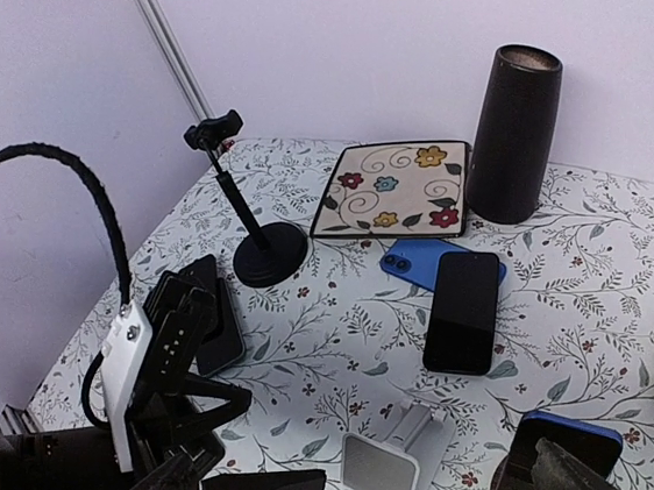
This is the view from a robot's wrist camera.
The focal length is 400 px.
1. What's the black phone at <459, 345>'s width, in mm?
68 mm
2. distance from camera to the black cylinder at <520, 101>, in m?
0.349 m
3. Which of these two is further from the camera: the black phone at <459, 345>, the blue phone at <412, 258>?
the blue phone
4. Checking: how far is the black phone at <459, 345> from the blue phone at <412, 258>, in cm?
13.3 cm
